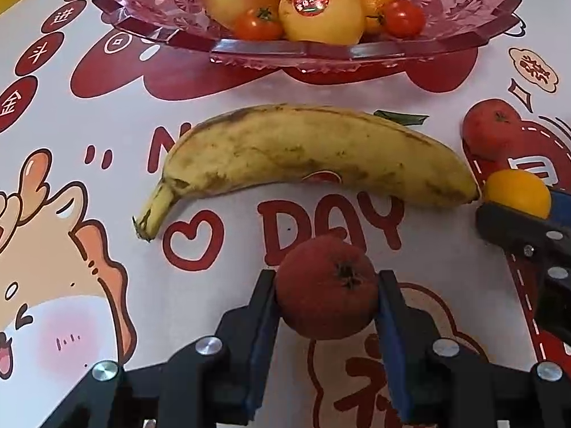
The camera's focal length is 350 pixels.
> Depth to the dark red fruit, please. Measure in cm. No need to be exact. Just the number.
10
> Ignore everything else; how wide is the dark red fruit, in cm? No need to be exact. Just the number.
3
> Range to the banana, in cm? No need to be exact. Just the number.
15
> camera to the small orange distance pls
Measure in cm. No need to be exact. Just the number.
15
